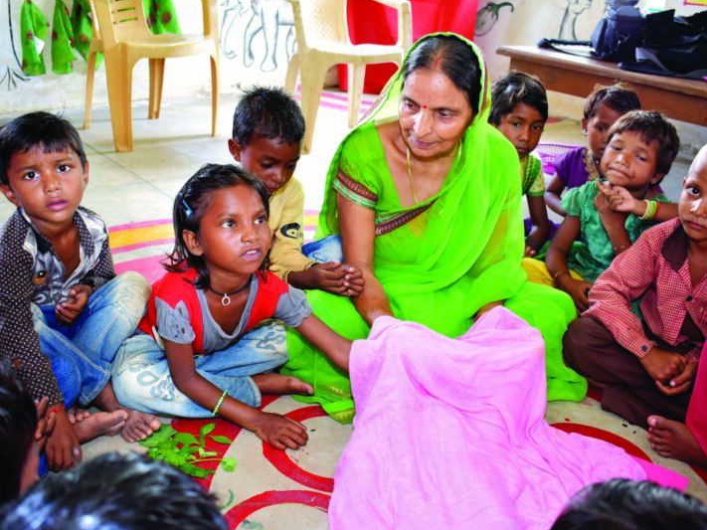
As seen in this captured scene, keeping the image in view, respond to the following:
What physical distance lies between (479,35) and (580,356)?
5.51 metres

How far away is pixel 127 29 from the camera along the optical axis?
5090 mm

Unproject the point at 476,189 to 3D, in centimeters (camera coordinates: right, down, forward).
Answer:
(40, -25, 234)

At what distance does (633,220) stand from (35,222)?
223 cm

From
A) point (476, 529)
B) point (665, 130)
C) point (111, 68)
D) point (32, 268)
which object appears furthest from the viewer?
point (111, 68)

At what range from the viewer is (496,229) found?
2445 mm

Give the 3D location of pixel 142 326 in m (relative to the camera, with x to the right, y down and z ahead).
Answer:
(-0.66, 0.19, 2.20)

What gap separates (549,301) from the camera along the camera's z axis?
2469 mm

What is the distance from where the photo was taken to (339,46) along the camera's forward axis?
536 cm

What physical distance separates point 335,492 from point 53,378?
81 centimetres

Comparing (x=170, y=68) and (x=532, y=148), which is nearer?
(x=532, y=148)

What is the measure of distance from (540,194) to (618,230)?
0.46 meters

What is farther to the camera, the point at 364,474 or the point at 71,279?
the point at 71,279

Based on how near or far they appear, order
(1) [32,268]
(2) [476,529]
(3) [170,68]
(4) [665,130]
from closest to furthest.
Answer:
1. (2) [476,529]
2. (1) [32,268]
3. (4) [665,130]
4. (3) [170,68]

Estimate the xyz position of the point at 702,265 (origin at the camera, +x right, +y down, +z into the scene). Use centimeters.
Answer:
(111, 0, 228)

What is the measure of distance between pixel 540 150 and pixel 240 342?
12.5ft

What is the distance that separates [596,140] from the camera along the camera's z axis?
318 cm

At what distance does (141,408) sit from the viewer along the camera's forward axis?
2.06 meters

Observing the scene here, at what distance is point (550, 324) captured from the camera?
2426 millimetres

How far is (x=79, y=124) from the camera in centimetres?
523

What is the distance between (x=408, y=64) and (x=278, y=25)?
4947mm

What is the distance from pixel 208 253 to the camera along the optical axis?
1949mm

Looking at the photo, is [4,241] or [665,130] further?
[665,130]
